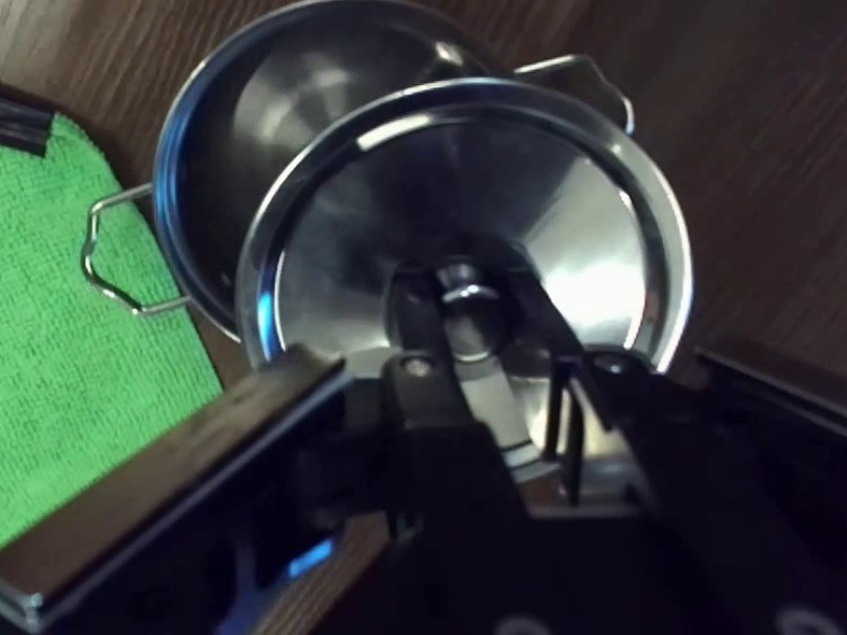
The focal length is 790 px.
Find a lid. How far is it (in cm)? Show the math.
Pixel: (477, 163)
Edges: (278, 179), (681, 334)
Size in pixels = √((681 - 278)² + (334 - 179)²) = 432 px
True size ≈ 9.7 cm
Depth = focal length × true size / size in pixels = 790 × 9.7 / 432 = 17.7 cm
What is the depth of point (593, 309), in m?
0.180
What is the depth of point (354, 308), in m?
0.180
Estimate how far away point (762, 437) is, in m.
0.121
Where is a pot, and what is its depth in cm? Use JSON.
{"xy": [342, 50], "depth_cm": 20.4}
